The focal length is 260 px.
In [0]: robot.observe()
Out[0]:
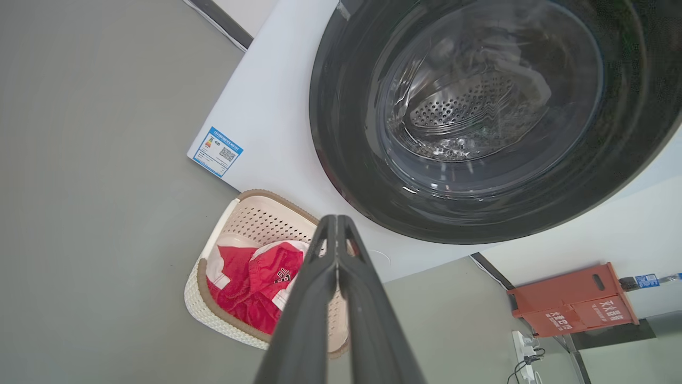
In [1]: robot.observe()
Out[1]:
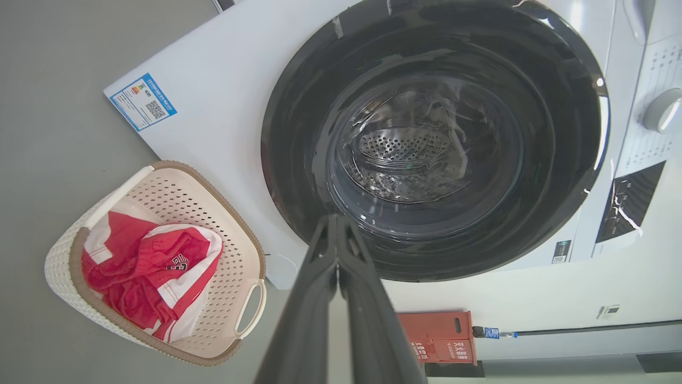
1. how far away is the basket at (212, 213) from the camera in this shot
49.9 cm
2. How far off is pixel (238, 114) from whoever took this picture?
40.6 cm
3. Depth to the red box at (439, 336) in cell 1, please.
140.5 cm
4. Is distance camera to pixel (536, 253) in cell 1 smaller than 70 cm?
yes
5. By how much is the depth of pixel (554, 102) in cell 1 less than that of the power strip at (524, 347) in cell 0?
80.6 cm
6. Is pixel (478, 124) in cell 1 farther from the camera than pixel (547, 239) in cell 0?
no
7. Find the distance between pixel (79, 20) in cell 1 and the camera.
44.1 cm
